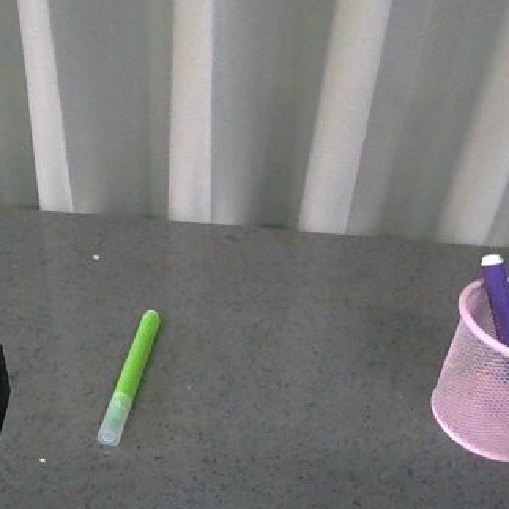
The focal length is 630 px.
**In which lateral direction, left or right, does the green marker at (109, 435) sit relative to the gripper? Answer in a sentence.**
Relative to the end effector, the green marker falls on the left.

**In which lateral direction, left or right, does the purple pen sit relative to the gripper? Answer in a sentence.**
Relative to the end effector, the purple pen falls on the right.

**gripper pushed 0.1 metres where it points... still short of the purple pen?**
Yes.

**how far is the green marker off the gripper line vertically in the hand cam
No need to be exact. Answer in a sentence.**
The up/down move of the end effector in its own frame that lines it up with the green marker is 0.26 metres down.

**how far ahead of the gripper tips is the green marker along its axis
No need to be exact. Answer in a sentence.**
The forward distance from the fingertips along the gripper's axis to the green marker is 0.23 metres.

